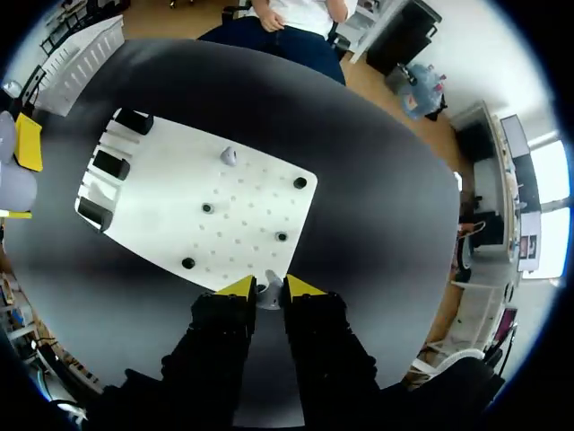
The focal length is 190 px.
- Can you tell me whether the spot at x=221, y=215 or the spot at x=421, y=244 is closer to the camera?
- the spot at x=221, y=215
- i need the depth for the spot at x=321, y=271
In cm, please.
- 20.9 centimetres
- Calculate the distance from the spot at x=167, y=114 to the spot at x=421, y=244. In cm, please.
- 43.0 centimetres
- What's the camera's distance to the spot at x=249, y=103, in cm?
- 21.6 centimetres
